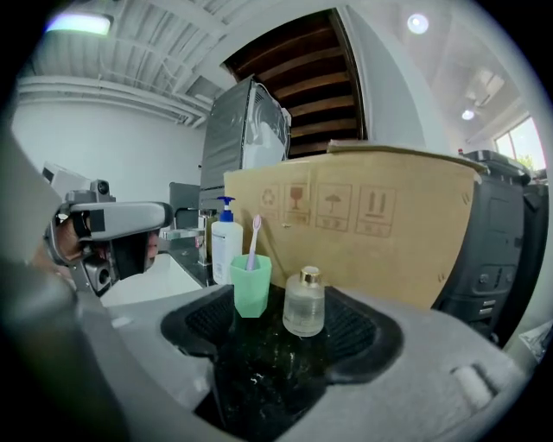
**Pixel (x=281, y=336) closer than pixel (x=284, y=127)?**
yes

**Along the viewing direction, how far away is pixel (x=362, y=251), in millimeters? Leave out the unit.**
173

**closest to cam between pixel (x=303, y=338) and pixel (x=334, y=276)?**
pixel (x=303, y=338)

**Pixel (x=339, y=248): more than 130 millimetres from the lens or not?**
yes

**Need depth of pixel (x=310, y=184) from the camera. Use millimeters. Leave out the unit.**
199

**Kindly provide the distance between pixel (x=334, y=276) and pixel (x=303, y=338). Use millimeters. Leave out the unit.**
110

